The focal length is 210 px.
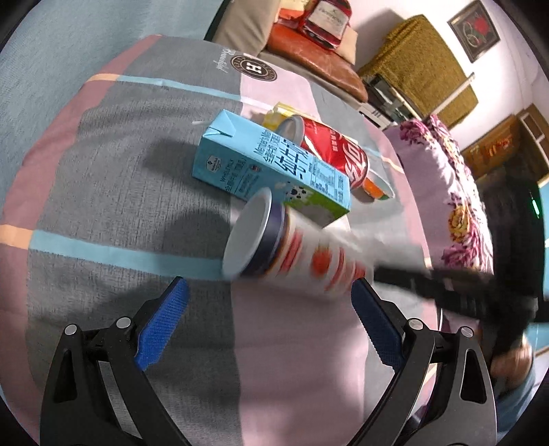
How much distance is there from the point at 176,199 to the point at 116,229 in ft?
0.168

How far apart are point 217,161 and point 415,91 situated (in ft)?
6.639

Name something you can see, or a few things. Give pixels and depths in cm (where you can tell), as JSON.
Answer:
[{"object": "flowered pink blanket", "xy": [456, 191]}, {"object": "sofa", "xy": [308, 58], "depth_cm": 76.7}, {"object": "yoghurt cup", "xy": [291, 250], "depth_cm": 11.9}, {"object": "can", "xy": [336, 151], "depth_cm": 18.8}, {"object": "carton", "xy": [271, 168], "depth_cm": 13.7}]

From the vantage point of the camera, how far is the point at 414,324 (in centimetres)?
6.4

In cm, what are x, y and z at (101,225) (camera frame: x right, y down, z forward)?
(-11.4, 0.1, 11.1)

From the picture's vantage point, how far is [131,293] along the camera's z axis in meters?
0.107

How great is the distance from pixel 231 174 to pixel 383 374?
10.42 inches

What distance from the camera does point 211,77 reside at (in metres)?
0.222

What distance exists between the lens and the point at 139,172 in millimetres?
139

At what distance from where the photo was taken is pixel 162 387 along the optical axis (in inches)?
3.55

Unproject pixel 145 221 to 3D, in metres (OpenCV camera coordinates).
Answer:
(-0.085, -0.002, 0.129)

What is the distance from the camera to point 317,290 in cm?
14.2

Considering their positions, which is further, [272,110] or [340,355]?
[272,110]

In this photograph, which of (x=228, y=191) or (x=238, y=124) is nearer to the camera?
(x=238, y=124)

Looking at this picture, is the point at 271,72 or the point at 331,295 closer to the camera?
the point at 331,295

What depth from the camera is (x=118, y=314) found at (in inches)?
3.83

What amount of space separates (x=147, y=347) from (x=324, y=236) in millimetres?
119

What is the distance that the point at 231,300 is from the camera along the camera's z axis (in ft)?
0.450
